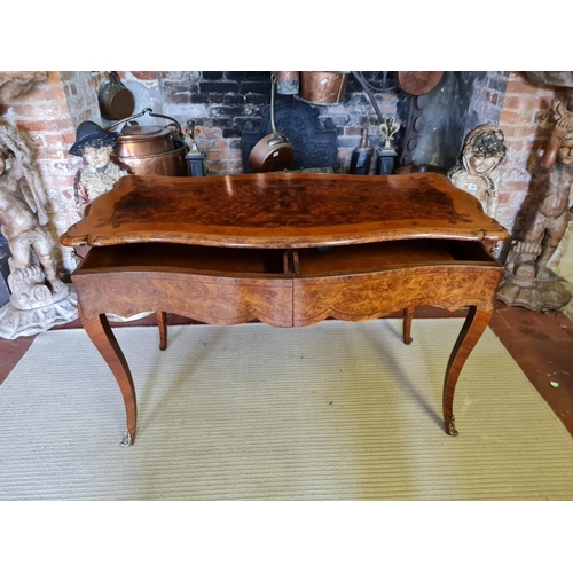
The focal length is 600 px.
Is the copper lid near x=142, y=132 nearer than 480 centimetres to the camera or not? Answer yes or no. yes
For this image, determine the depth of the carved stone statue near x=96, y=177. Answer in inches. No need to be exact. 96 inches
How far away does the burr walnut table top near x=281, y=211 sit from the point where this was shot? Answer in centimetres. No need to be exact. 197 centimetres
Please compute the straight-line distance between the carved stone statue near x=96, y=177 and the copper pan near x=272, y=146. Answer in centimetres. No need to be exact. 78 centimetres
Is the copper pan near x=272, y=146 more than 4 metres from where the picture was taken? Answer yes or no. no
